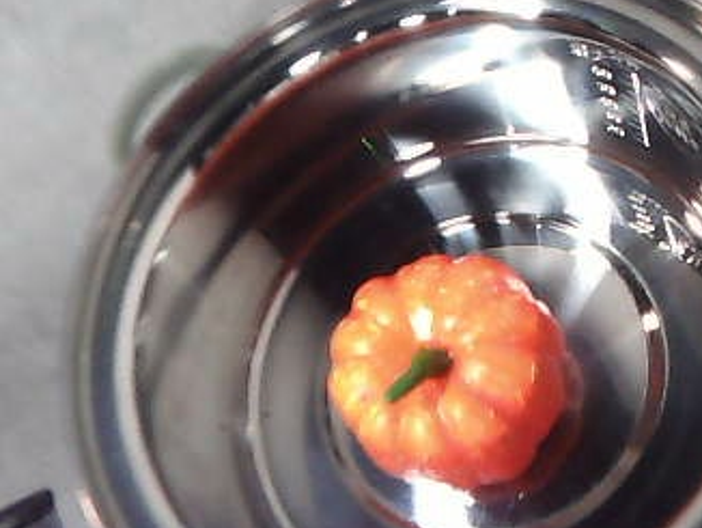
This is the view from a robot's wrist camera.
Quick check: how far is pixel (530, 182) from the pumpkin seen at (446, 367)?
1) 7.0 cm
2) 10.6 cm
2)
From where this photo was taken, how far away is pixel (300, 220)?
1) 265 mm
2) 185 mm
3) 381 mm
3)
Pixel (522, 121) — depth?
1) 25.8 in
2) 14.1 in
2)
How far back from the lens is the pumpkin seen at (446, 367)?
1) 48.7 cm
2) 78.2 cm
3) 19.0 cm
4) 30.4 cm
4)
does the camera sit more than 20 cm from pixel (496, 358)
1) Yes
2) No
1)
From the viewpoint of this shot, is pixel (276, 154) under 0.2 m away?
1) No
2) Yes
1)
